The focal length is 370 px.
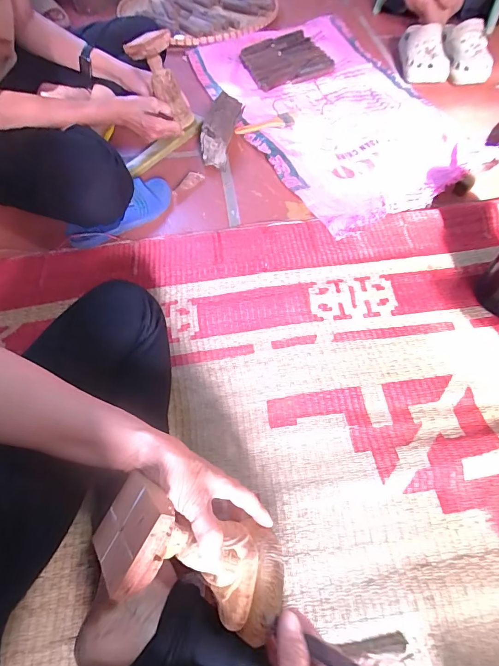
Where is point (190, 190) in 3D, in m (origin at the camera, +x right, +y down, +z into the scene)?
(-0.121, -0.291, 0.759)

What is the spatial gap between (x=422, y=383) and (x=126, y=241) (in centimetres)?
56.2

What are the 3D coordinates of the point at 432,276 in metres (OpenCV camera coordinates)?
(0.314, -0.096, 0.635)

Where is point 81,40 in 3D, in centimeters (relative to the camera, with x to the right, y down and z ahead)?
(-34.4, -59.8, 75.6)

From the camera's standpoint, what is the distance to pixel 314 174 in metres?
0.772

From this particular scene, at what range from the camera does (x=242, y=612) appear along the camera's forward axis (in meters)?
0.335

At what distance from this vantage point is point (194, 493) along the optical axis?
13.04 inches

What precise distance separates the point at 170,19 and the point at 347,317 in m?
1.110

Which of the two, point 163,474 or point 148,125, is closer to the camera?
point 163,474

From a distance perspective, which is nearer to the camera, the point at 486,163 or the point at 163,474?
the point at 163,474

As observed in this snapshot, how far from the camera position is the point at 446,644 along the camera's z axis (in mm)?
397

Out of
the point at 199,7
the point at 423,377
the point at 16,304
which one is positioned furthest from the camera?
the point at 199,7

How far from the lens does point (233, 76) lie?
975 millimetres

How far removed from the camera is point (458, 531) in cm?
45.1

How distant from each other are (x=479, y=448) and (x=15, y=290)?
74.8 centimetres

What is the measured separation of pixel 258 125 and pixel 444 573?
0.898 metres

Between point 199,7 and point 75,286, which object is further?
point 199,7

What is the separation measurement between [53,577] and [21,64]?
0.977m

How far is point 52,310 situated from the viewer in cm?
61.9

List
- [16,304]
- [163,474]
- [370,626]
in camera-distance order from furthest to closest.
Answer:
[16,304]
[370,626]
[163,474]

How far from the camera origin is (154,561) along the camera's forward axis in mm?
283

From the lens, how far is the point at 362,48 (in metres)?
1.010

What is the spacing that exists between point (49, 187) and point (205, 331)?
36.8 centimetres
